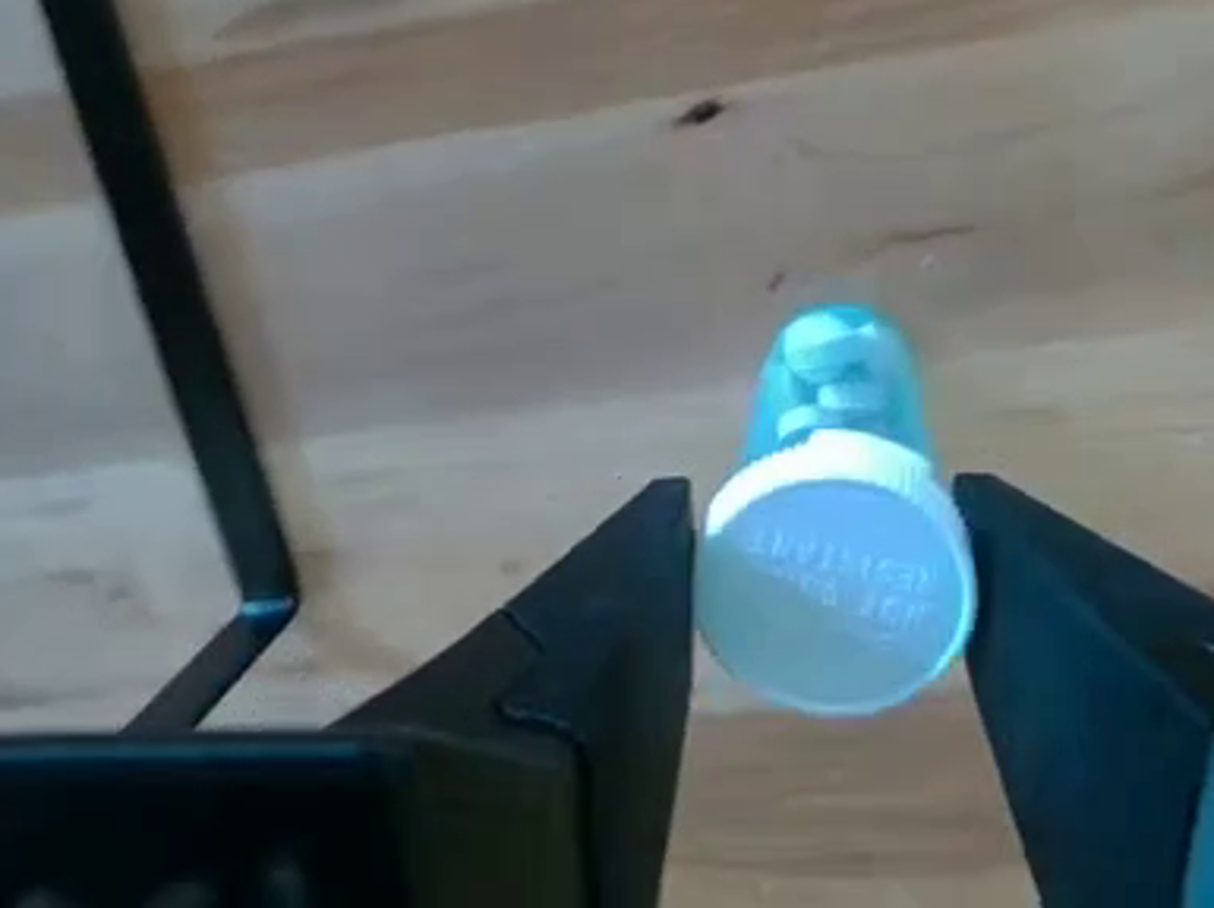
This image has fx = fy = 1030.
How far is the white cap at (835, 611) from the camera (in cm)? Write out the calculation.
Physical size ~ 2.7 cm
Opposite edges: (835, 430), (835, 714)
Size in the image = 714 - 430 = 284 px
Depth = focal length * physical size / size in the image = 1030 * 2.7 / 284 = 9.8 cm
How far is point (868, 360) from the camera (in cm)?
12.8
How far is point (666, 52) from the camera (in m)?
0.14
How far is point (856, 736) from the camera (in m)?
0.17
